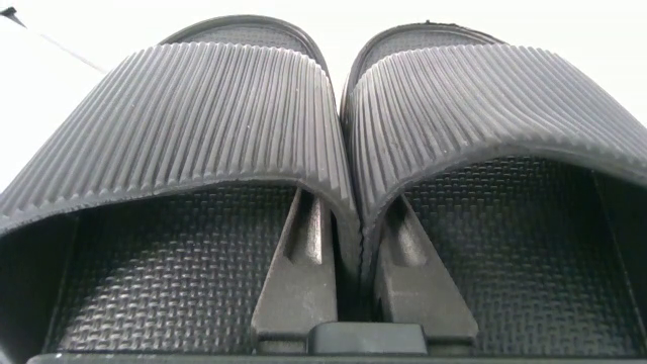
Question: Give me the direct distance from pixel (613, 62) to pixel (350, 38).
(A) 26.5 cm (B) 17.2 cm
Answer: A

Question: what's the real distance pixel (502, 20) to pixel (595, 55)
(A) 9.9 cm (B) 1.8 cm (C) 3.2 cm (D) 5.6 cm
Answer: A

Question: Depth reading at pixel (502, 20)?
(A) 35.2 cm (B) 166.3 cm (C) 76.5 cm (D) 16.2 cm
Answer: A

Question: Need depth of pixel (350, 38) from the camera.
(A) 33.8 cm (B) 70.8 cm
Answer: A

